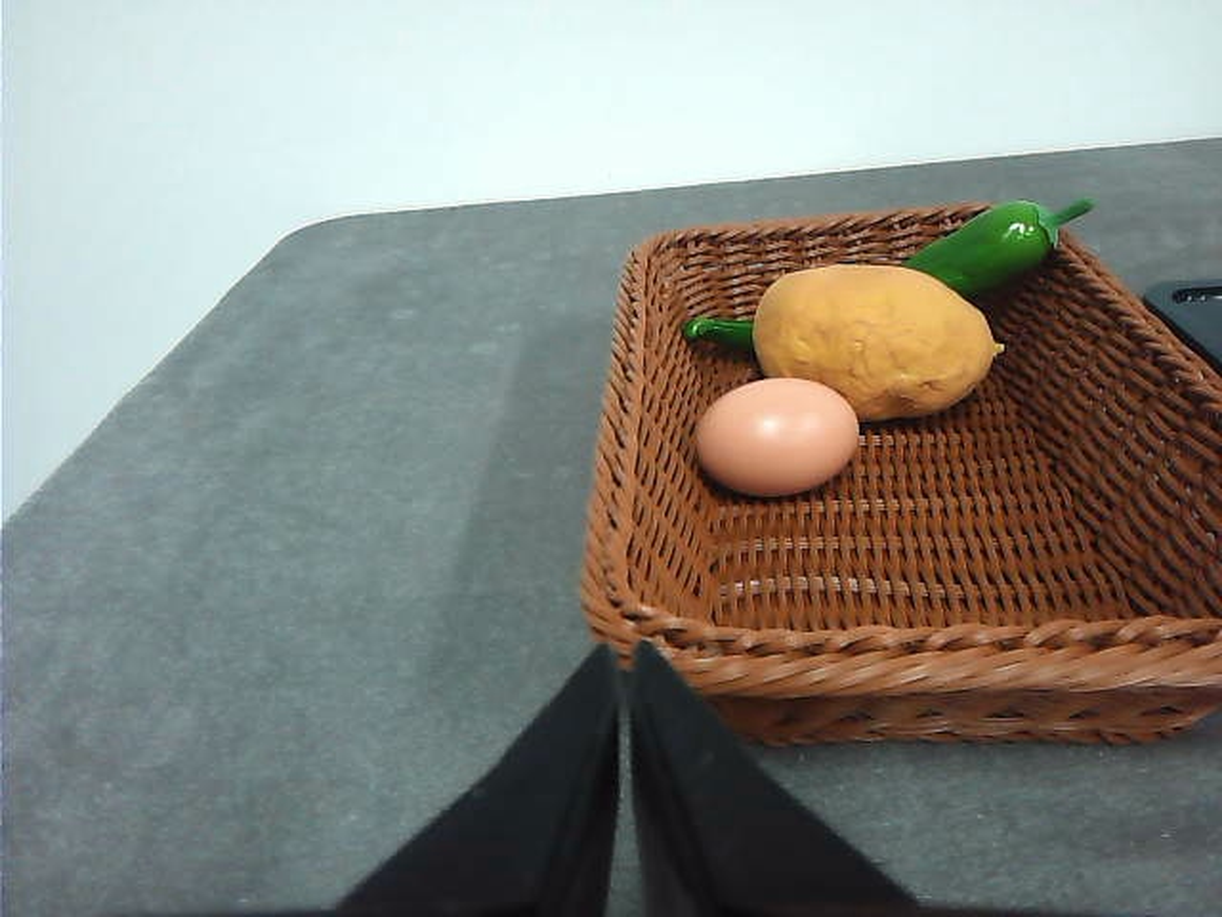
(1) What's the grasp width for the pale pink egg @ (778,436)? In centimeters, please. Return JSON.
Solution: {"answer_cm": 5.8}
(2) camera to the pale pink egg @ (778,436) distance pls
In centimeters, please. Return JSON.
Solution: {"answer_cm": 30.3}
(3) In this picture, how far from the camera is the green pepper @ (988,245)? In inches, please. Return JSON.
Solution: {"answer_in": 14.5}
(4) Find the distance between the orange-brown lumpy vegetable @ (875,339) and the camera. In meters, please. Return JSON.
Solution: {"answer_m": 0.326}
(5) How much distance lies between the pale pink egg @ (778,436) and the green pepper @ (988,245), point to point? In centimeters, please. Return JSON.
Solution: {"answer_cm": 14.5}
